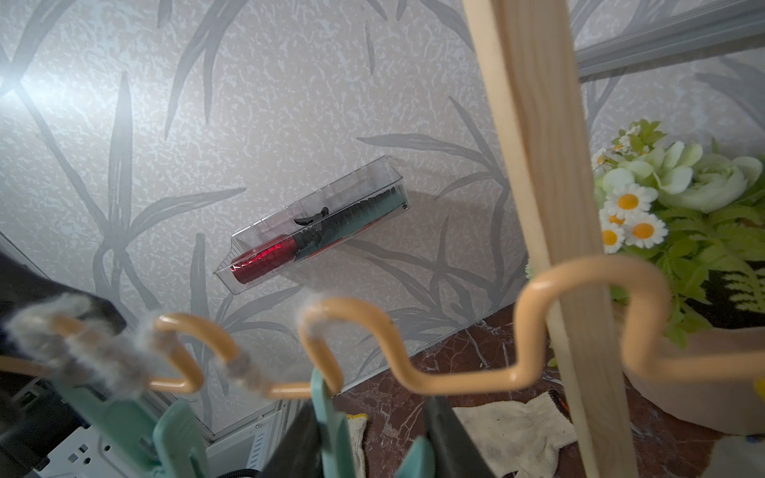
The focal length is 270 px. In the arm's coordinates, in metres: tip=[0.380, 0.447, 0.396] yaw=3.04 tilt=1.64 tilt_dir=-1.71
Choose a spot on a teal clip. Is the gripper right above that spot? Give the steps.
Teal clip: at (326, 409)
Where the gripper would land: (375, 394)
Gap right in the image ≈ -0.010 m
Gap up in the image ≈ -0.011 m
Image right, in the arm's axes = (cos(yaw), sin(yaw)) = (cos(3.04), sin(3.04)) = (-0.995, 0.101)
Image up, in the arm's axes = (-sin(yaw), cos(yaw)) = (-0.101, -0.995)
Move = gap right × image right + gap up × image up = -0.010 × (-0.995, 0.101) + (-0.011) × (-0.101, -0.995) = (0.011, 0.010) m
New position = tip + move = (0.380, 0.447) + (0.011, 0.010) = (0.391, 0.457) m
Length of the move = √(0.011² + 0.010²) = 0.015 m
Lined up (within 0.02 m)? 0.015 < 0.02, so yes
